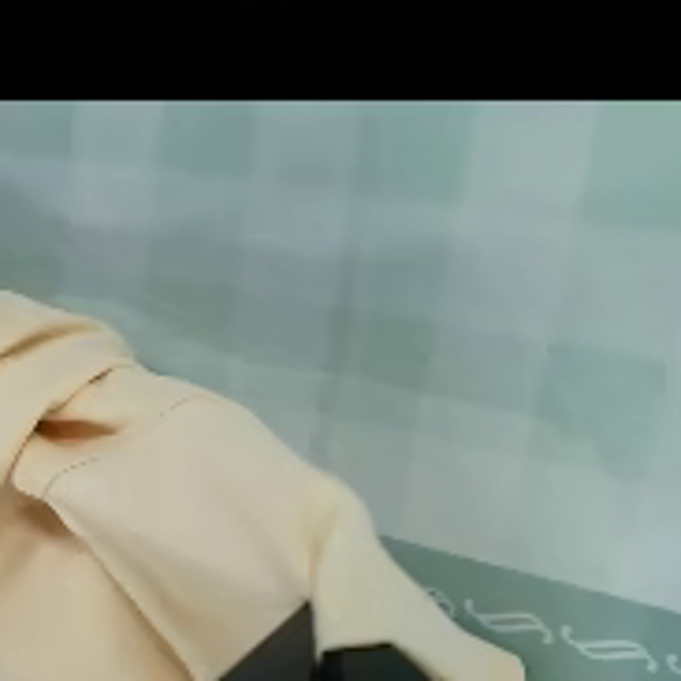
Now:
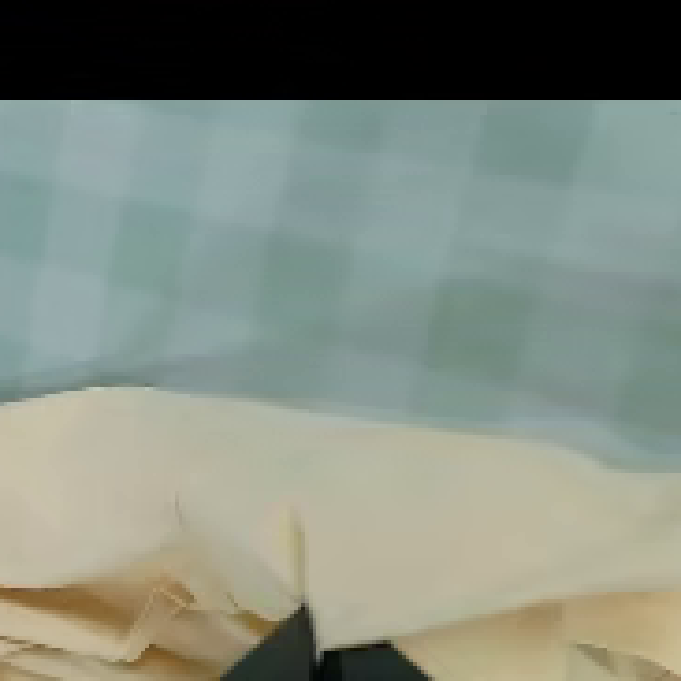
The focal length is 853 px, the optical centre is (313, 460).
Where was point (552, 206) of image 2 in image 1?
out of view
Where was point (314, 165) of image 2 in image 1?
out of view
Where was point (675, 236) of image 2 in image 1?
out of view
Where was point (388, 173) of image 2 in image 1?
out of view
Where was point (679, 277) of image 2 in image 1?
out of view
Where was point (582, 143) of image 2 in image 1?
out of view
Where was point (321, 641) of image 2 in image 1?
moved
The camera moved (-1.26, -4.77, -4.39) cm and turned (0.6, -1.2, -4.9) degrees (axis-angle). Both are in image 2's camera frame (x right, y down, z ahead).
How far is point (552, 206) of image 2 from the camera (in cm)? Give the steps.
In image 1: out of view, so can't triangulate
Estimated depth: about 31.9 cm
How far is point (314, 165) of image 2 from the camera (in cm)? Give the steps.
In image 1: out of view, so can't triangulate
Estimated depth: about 35.3 cm
